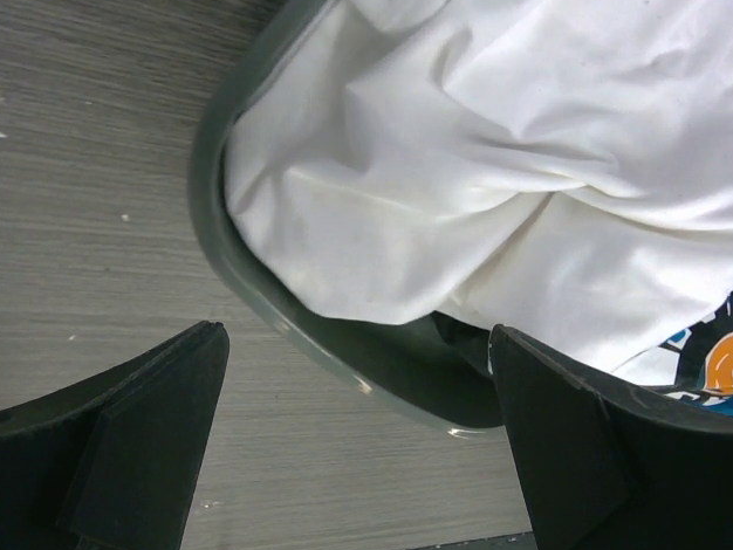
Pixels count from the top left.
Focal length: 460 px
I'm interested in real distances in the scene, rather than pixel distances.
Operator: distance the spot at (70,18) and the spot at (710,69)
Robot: Around 25.2 cm
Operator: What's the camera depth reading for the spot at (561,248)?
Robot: Around 17.9 cm
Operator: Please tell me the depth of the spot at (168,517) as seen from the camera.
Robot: Around 10.5 cm
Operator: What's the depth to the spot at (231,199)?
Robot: Around 18.4 cm
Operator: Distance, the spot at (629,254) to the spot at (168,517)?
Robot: Around 17.1 cm
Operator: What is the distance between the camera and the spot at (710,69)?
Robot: Around 17.8 cm
